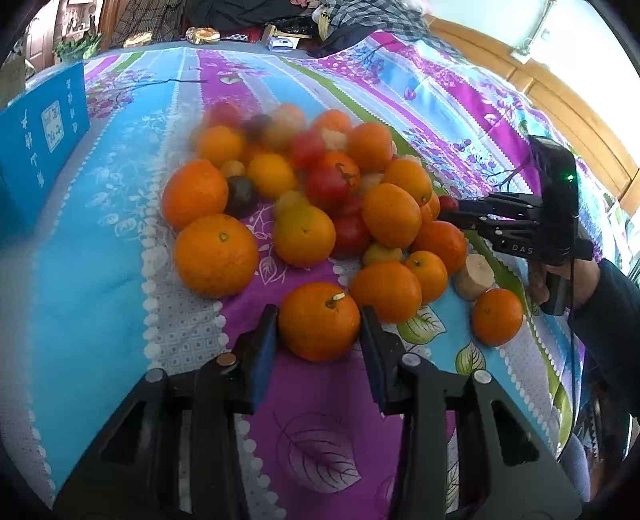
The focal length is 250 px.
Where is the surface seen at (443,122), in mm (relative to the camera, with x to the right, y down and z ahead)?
(332, -344, 510)

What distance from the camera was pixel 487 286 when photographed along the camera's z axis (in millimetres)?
158

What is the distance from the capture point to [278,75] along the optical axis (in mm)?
405

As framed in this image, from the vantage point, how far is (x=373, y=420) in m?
0.098

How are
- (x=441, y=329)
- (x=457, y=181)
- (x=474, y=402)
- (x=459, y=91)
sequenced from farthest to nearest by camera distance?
(x=459, y=91) > (x=457, y=181) > (x=441, y=329) > (x=474, y=402)

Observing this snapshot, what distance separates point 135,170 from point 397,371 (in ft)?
0.671

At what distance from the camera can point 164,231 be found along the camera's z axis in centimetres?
12.2

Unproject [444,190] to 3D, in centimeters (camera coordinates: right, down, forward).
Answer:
(17.0, -8.4, 28.7)

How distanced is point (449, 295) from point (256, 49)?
0.937 meters

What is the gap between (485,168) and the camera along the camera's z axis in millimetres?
457

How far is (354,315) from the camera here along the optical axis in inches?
4.12

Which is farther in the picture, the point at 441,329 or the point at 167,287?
the point at 441,329

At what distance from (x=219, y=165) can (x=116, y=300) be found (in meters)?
0.113

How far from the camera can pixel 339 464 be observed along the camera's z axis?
7.9cm

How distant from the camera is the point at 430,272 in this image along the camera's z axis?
5.45 inches

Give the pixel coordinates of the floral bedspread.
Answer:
(92,239)

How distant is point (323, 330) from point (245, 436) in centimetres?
5.8
